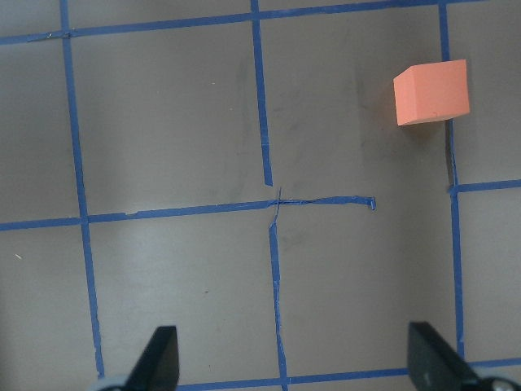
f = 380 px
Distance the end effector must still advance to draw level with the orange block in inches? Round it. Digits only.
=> 11
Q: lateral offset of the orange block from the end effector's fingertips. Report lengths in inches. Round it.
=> 7 to the right
